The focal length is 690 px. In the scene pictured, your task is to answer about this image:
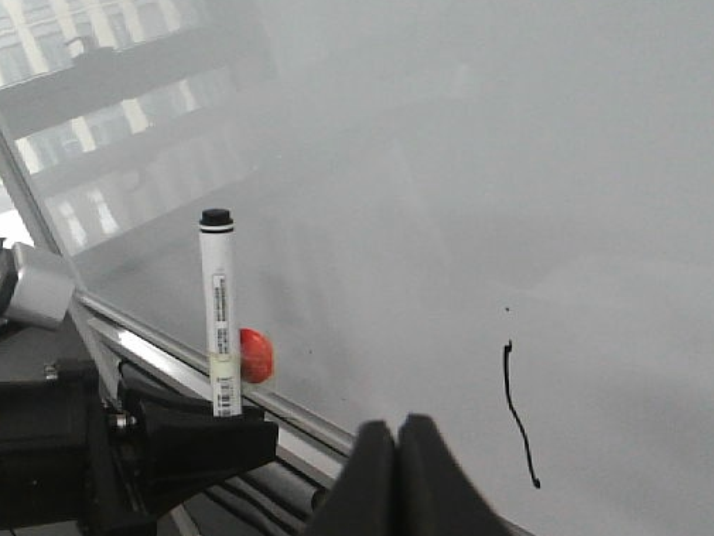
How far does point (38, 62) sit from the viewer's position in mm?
561

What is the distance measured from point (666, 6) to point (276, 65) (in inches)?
7.43

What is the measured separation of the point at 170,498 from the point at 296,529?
33.2 centimetres

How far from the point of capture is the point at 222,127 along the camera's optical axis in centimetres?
39.3

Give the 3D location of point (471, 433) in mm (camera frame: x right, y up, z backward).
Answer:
(58, -84, -347)

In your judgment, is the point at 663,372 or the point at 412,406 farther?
the point at 412,406

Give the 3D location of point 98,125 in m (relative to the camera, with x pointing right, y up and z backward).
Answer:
(-0.190, 0.105, -0.529)

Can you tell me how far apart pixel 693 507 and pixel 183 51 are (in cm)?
32.9

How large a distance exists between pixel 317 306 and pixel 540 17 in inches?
9.16

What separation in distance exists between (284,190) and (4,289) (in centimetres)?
14.8

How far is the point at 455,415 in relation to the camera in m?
0.35

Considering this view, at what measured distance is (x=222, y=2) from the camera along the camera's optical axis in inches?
13.22

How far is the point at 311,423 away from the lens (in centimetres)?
49.0

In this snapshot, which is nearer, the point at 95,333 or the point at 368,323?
the point at 368,323

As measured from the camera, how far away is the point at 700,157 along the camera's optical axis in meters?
0.19

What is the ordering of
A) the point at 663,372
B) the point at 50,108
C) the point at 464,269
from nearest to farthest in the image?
the point at 663,372 < the point at 464,269 < the point at 50,108

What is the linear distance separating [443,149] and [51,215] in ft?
1.97

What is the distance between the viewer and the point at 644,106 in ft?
0.65

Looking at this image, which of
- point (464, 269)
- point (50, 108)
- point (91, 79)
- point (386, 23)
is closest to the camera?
point (386, 23)

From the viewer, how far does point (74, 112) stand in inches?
21.89

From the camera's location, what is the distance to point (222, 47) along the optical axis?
0.35 metres

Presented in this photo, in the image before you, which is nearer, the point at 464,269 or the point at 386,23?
the point at 386,23

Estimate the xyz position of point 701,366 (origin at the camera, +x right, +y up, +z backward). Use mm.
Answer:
(114, -33, -224)
